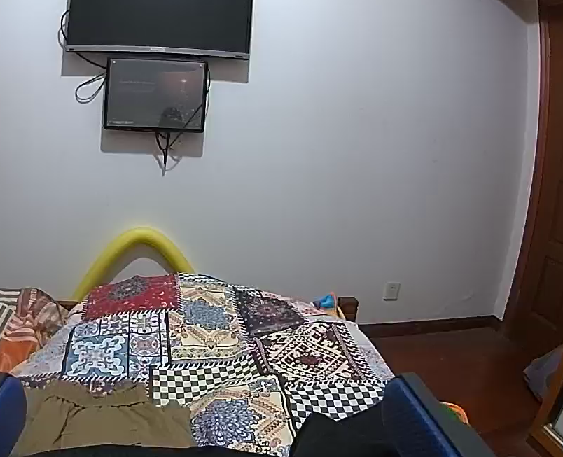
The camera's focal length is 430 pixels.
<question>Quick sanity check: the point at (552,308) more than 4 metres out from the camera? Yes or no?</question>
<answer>no</answer>
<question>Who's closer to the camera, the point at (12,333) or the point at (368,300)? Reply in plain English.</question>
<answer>The closer one is the point at (12,333).</answer>
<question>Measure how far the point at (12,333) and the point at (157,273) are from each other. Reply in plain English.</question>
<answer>roughly 0.85 metres</answer>
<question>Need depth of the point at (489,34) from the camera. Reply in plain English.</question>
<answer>Maybe 2.03 metres.</answer>
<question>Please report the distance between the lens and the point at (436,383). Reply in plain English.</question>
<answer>It's about 1.81 metres away.</answer>
